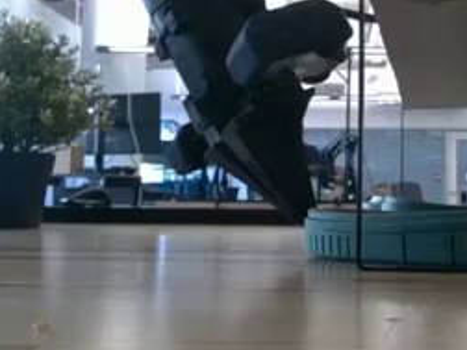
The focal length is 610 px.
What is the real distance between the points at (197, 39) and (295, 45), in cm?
8.8
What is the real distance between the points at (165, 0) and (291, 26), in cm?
10.6
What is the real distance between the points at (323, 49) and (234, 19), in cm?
8.5
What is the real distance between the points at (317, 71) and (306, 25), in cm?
12.5
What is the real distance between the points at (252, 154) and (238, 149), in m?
0.012
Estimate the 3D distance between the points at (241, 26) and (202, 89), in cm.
4.6
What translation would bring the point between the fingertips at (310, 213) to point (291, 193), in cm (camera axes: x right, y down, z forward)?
-1.1, -1.4, -1.1
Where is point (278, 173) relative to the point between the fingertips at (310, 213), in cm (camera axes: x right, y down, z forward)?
-1.9, -2.7, -1.5
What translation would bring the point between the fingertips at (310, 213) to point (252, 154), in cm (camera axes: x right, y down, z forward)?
-3.4, -3.8, -2.1
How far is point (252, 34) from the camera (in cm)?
30.5
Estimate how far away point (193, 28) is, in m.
0.366
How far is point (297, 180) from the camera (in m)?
0.375
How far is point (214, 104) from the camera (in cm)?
39.8
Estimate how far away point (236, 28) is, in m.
0.370
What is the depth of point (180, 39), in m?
0.371
